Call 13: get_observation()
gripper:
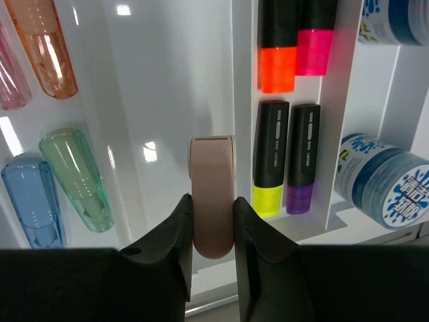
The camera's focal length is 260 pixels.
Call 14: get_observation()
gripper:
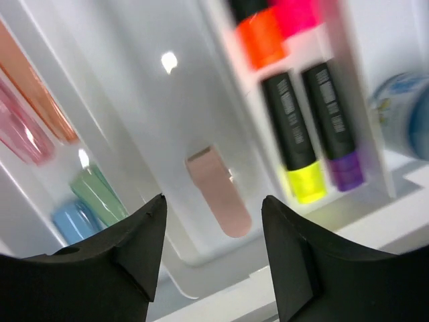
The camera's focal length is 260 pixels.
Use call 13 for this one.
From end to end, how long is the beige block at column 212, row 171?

6.2 cm

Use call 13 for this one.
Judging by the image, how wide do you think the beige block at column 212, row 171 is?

2.1 cm

